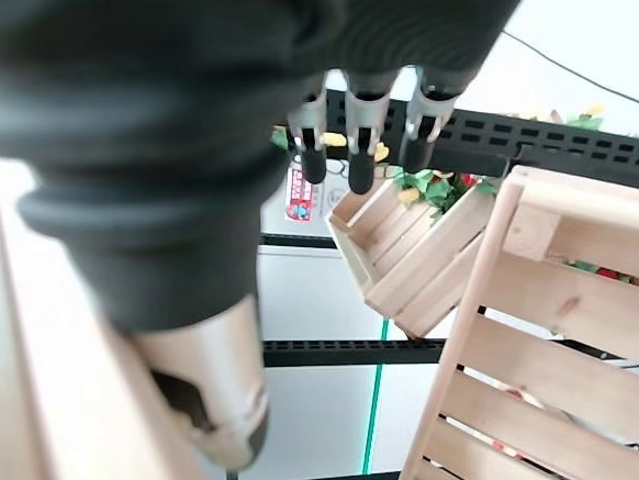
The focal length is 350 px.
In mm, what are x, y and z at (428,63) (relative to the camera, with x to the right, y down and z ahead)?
(25, -40, 82)

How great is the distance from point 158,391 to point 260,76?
8.3cm

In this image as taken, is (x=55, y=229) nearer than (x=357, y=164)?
Yes

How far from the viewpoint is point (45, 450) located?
8.3 cm

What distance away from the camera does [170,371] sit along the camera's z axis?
9.5 centimetres

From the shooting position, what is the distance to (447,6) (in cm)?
6.8

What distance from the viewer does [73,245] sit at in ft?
0.218

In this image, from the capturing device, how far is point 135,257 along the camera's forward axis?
0.221 feet

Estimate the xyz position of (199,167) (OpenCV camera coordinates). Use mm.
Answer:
(-22, -13, 63)

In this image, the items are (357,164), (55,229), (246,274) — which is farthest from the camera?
(357,164)

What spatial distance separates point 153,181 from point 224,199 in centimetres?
1.3

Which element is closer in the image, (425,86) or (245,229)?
(245,229)

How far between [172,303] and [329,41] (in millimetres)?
63

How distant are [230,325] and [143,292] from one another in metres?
0.029

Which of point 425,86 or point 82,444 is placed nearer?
point 82,444

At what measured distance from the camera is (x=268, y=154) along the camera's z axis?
72 millimetres

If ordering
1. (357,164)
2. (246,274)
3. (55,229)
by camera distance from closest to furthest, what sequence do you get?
1. (55,229)
2. (246,274)
3. (357,164)

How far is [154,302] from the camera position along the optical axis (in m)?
0.076

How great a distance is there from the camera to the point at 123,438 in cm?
7.7

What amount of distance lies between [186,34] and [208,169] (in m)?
0.021

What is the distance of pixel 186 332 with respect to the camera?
0.294 feet

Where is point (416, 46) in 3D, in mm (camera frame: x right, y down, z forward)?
(20, -41, 76)
